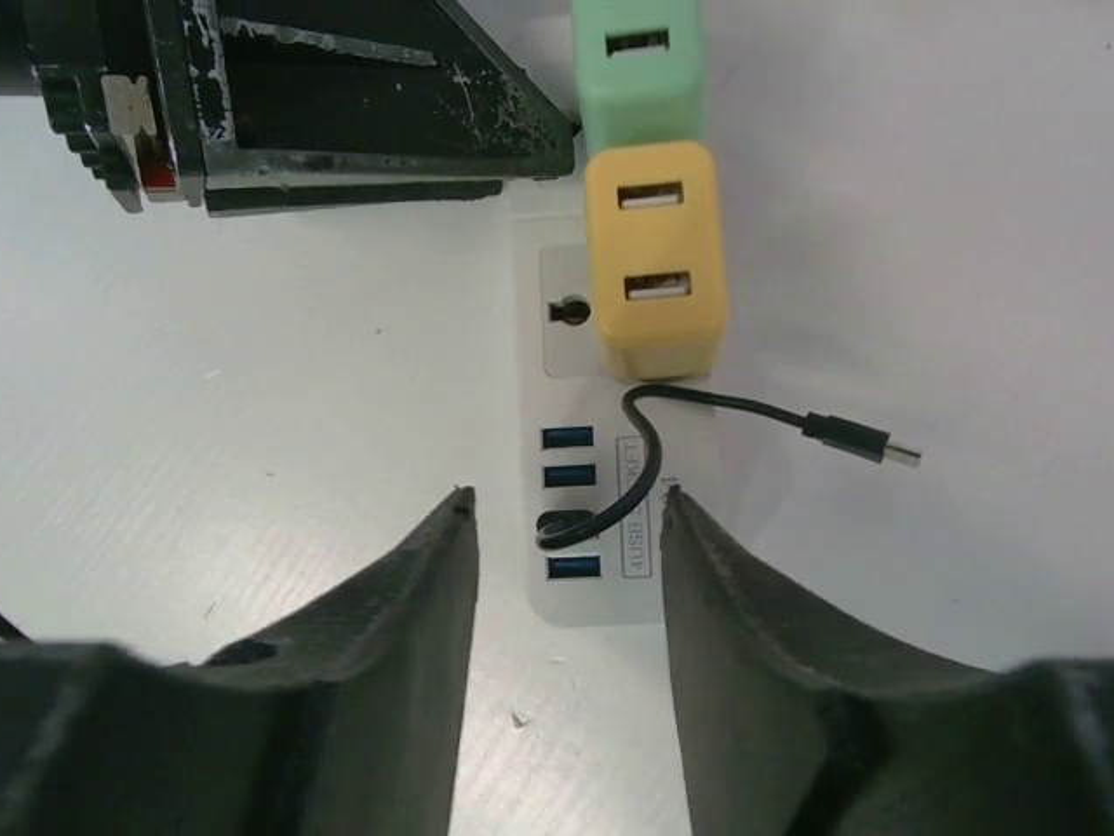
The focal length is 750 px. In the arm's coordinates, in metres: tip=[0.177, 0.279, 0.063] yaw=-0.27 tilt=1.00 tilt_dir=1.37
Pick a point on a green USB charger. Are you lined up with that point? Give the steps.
Green USB charger: pixel (636, 35)
Spot straight below the gripper: (585, 501)
Gap right in the picture ≈ 0.014 m
Gap up in the picture ≈ 0.091 m
Picture right, in the arm's axes = (cos(yaw), sin(yaw)) = (cos(-0.27), sin(-0.27)) = (0.964, -0.267)
Picture up, in the arm's axes = (-sin(yaw), cos(yaw)) = (0.267, 0.964)
Move = gap right * picture right + gap up * picture up = 0.014 * (0.964, -0.267) + 0.091 * (0.267, 0.964) = (0.038, 0.084) m
Target = tip + move = (0.177, 0.279) + (0.038, 0.084) = (0.215, 0.363) m
Length of the move = sqrt(0.038^2 + 0.084^2) = 0.092 m
Lined up (within 0.02 m)? 0.092 >= 0.02, so no
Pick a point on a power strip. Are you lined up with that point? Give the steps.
Power strip: pixel (596, 579)
Spot straight below the gripper: (585, 501)
Gap right in the picture ≈ 0.003 m
Gap up in the picture ≈ -0.018 m
Picture right, in the arm's axes = (cos(yaw), sin(yaw)) = (cos(-0.27), sin(-0.27)) = (0.964, -0.267)
Picture up, in the arm's axes = (-sin(yaw), cos(yaw)) = (0.267, 0.964)
Move = gap right * picture right + gap up * picture up = 0.003 * (0.964, -0.267) + (-0.018) * (0.267, 0.964) = (-0.002, -0.018) m
Target = tip + move = (0.177, 0.279) + (-0.002, -0.018) = (0.175, 0.261) m
Length of the move = sqrt((-0.002)^2 + (-0.018)^2) = 0.018 m
Lined up (within 0.02 m)? 0.018 < 0.02, so yes
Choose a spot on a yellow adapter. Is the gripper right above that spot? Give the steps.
Yellow adapter: pixel (657, 262)
Spot straight below the gripper: (585, 501)
Gap right in the picture ≈ 0.018 m
Gap up in the picture ≈ 0.044 m
Picture right, in the arm's axes = (cos(yaw), sin(yaw)) = (cos(-0.27), sin(-0.27)) = (0.964, -0.267)
Picture up, in the arm's axes = (-sin(yaw), cos(yaw)) = (0.267, 0.964)
Move = gap right * picture right + gap up * picture up = 0.018 * (0.964, -0.267) + 0.044 * (0.267, 0.964) = (0.029, 0.038) m
Target = tip + move = (0.177, 0.279) + (0.029, 0.038) = (0.206, 0.317) m
Length of the move = sqrt(0.029^2 + 0.038^2) = 0.048 m
Lined up (within 0.02 m)? 0.048 >= 0.02, so no
